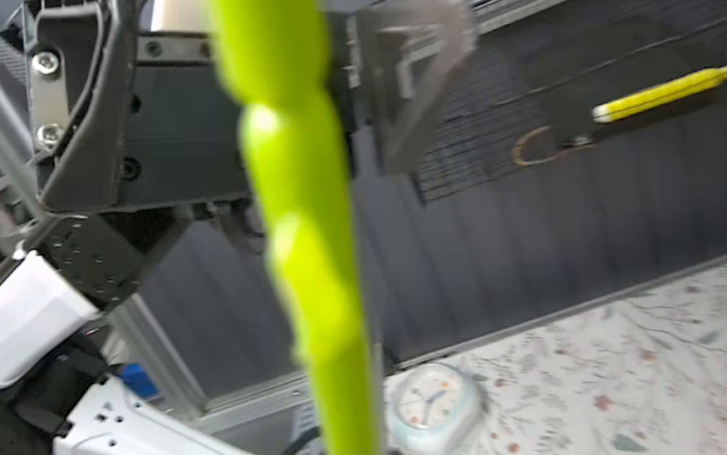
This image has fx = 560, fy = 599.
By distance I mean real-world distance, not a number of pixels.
pixel (371, 243) distance from pixel (538, 7) ... 33.8 cm
depth of pixel (483, 383) ... 69.2 cm
nearer to lens (pixel (371, 243) / pixel (538, 7)) ... pixel (538, 7)
d(pixel (133, 203), pixel (648, 420)) ... 56.4 cm
